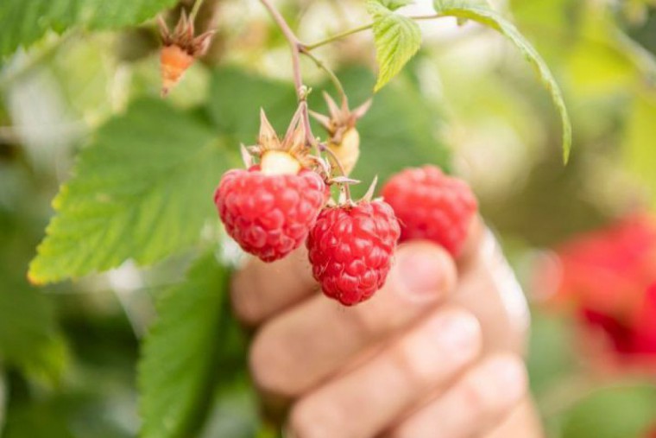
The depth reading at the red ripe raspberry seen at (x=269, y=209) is 24.6 centimeters.
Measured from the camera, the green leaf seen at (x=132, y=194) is 32.5 centimeters away.
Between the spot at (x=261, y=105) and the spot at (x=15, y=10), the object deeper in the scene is the spot at (x=261, y=105).
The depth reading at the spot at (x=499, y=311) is 40.3 centimeters.
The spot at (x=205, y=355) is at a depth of 35.1 centimeters.
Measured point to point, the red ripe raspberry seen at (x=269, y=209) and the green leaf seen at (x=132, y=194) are 8.8 centimeters apart.
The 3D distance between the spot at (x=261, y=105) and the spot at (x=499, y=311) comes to 10.4 centimeters.
